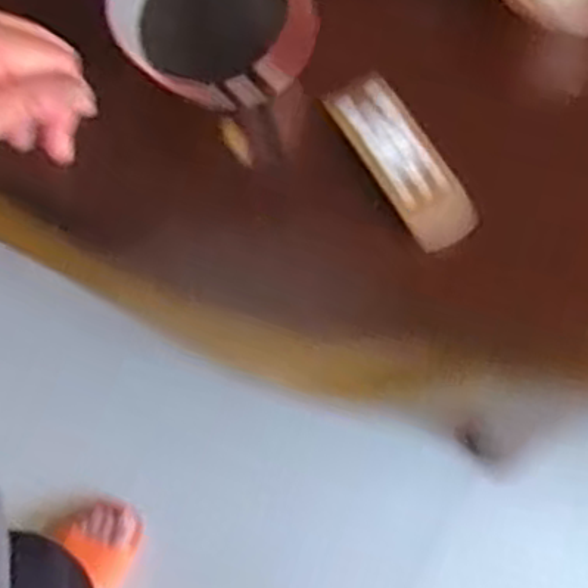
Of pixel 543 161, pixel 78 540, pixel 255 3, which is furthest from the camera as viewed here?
pixel 78 540

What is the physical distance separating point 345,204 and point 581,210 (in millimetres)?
176

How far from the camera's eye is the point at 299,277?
73.5 centimetres

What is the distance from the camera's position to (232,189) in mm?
744

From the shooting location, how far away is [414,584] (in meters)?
1.36

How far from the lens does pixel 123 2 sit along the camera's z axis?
0.66 m

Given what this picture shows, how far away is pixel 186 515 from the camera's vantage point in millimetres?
1387

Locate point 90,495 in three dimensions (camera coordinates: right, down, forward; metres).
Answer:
(-0.260, 0.257, 1.305)

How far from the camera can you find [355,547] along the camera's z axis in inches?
54.35

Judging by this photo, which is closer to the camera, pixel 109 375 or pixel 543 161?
pixel 543 161

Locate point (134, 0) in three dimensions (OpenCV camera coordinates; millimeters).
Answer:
(-108, -200, 656)

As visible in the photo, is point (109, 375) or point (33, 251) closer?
point (33, 251)

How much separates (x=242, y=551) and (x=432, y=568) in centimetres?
26.2

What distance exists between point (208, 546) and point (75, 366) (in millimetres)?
310

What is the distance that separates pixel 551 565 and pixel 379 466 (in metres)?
0.27

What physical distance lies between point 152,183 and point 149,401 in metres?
0.72

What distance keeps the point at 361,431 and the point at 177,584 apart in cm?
32.0

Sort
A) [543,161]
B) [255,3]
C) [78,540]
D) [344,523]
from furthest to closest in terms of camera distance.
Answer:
[344,523] → [78,540] → [543,161] → [255,3]

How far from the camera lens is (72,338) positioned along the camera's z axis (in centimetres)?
141.0

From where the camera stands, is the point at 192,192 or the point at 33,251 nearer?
the point at 33,251

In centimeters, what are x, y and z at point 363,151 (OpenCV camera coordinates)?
(4.6, -9.4, 63.4)

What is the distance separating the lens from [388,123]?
633mm

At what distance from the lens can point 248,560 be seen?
54.11 inches
